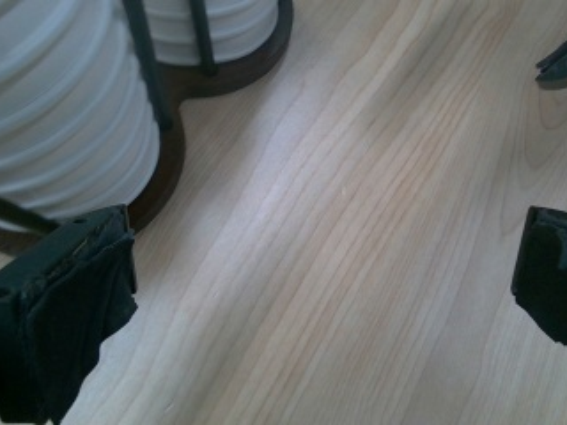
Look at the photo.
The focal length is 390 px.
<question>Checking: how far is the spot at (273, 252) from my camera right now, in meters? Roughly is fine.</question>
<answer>about 0.18 m</answer>
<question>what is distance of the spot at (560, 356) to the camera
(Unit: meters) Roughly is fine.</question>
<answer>about 0.17 m</answer>
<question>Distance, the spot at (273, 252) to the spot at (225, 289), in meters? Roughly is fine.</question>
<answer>about 0.03 m</answer>
